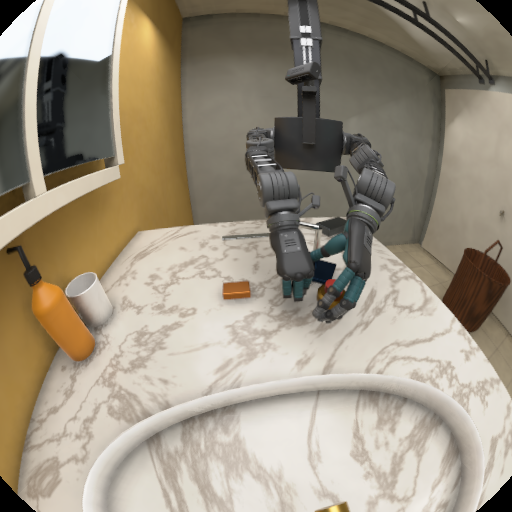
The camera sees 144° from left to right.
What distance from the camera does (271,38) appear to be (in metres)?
1.080

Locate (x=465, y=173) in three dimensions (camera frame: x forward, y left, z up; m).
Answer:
(1.317, -2.447, 0.964)

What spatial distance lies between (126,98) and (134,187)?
403 mm

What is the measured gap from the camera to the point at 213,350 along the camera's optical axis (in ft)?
1.052

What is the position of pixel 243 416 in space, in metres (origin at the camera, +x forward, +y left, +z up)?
(0.221, 0.017, -0.223)

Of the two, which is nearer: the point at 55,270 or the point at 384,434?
the point at 384,434

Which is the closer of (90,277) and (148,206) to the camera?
(90,277)

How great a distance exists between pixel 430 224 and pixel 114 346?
3286mm

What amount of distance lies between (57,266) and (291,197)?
1.794 ft

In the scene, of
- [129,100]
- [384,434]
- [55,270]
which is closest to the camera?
[384,434]

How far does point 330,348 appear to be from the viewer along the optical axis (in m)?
0.314

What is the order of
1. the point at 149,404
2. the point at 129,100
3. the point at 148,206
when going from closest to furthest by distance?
the point at 149,404 < the point at 129,100 < the point at 148,206

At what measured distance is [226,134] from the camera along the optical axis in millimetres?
1574

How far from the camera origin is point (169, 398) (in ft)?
0.776

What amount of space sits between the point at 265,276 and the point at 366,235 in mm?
271

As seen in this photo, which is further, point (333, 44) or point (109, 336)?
point (333, 44)

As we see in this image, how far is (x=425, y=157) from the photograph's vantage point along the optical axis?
1.780 m

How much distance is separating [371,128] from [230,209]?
175.2 cm

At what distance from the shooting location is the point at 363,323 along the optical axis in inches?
13.93

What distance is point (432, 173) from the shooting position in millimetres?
1899

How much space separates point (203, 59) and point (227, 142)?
0.876 meters

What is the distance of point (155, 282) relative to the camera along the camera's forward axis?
48.2cm

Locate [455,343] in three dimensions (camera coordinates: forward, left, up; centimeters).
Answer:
(25.7, -43.1, -18.9)
